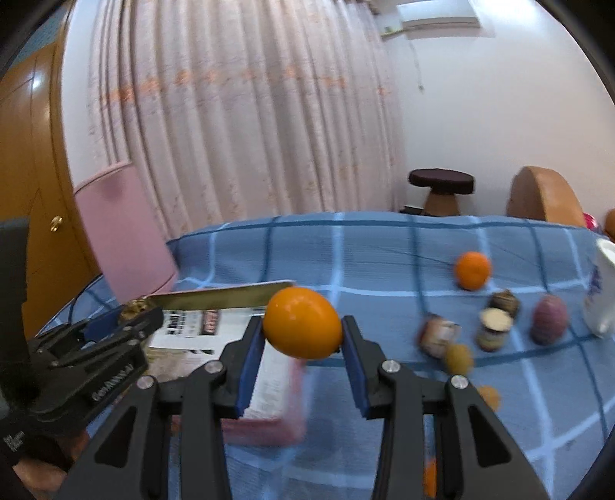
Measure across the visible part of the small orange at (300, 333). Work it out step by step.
True size ≈ 3.4 cm
Opposite edges: (295, 357), (312, 290)
Size in the image = √((312 - 295)² + (357 - 290)²) = 69 px
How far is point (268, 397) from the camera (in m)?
0.17
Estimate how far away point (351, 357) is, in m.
0.09
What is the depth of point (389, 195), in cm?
214.2
